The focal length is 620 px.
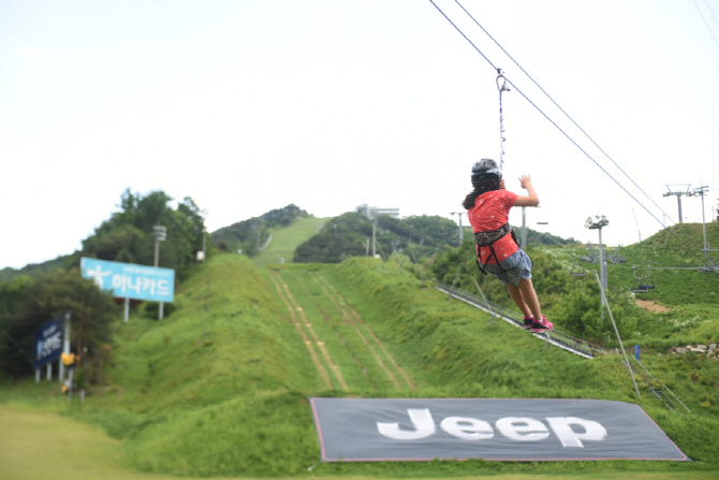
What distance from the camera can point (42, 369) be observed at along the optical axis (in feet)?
82.1

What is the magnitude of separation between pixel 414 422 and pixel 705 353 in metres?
22.3

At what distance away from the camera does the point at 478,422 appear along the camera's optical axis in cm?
3070

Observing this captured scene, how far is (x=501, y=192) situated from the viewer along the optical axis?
1142 cm

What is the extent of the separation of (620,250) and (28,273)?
55632mm

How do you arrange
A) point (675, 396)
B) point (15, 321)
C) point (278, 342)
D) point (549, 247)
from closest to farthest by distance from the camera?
1. point (15, 321)
2. point (675, 396)
3. point (278, 342)
4. point (549, 247)

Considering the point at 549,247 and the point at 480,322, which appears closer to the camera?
the point at 480,322

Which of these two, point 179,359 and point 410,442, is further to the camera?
point 179,359

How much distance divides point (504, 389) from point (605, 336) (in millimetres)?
12358

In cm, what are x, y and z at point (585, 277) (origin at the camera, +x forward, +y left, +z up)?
(5494, -2003, -333)

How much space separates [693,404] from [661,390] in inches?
70.1

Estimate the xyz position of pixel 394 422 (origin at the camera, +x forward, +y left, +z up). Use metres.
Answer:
(30.06, -1.69, -8.85)

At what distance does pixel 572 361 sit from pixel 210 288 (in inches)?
1316

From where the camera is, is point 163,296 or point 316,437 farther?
point 163,296

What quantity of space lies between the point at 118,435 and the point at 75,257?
437 inches

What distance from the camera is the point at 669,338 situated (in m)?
43.3

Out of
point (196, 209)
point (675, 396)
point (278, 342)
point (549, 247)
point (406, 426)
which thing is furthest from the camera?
point (549, 247)

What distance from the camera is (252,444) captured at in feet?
90.5

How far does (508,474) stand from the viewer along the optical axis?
87.8 ft

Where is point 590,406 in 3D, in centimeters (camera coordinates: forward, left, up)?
(3272, -1221, -878)

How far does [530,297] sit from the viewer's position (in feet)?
39.5

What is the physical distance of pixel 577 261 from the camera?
6206 cm

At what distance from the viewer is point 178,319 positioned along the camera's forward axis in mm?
46188
